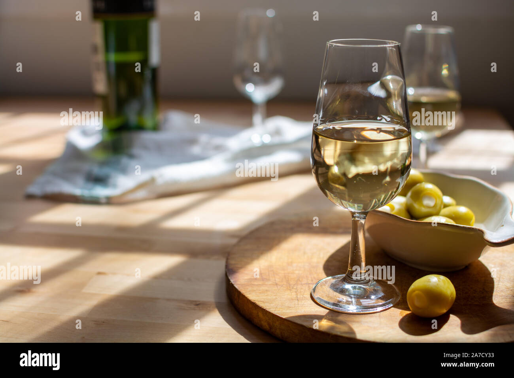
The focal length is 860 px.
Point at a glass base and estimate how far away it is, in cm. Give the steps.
Location: (354, 295)
Edges: (311, 292), (399, 297)
Apparent size = √((399 − 311)² + (297 − 292)²) = 88 px
Actual size ≈ 5.8 cm
Depth = focal length × actual size / apparent size = 860 × 5.8 / 88 = 56.7 cm
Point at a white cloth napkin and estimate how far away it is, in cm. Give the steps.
Location: (170, 160)
Edges: (28, 189), (310, 141)
Apparent size = √((310 − 28)² + (189 − 141)²) = 286 px
Actual size ≈ 30.4 cm
Depth = focal length × actual size / apparent size = 860 × 30.4 / 286 = 91.4 cm
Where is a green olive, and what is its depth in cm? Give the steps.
Location: (431, 295)
Edges: (409, 304), (454, 287)
Apparent size = √((454 − 409)² + (304 − 287)²) = 48 px
Actual size ≈ 3.0 cm
Depth = focal length × actual size / apparent size = 860 × 3.0 / 48 = 53.8 cm
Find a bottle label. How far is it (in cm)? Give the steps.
Location: (99, 60)
Edges: (97, 20), (99, 94)
Apparent size = √((99 − 97)² + (94 − 20)²) = 74 px
Actual size ≈ 7.9 cm
Depth = focal length × actual size / apparent size = 860 × 7.9 / 74 = 91.8 cm
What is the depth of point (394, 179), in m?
0.532
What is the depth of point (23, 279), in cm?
61.5
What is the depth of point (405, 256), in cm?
60.2
